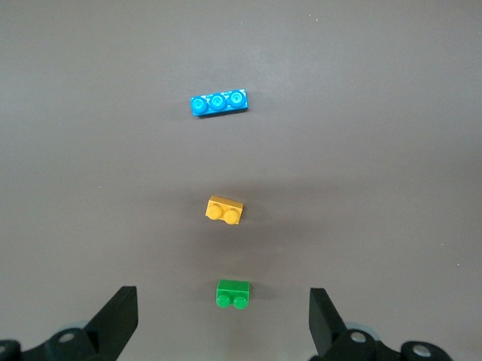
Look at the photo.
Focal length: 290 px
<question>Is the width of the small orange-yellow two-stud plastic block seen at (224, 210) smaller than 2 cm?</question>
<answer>no</answer>
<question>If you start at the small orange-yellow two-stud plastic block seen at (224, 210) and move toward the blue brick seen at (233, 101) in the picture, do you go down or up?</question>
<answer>up</answer>
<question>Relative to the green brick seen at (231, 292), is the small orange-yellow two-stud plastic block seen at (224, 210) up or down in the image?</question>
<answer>up</answer>
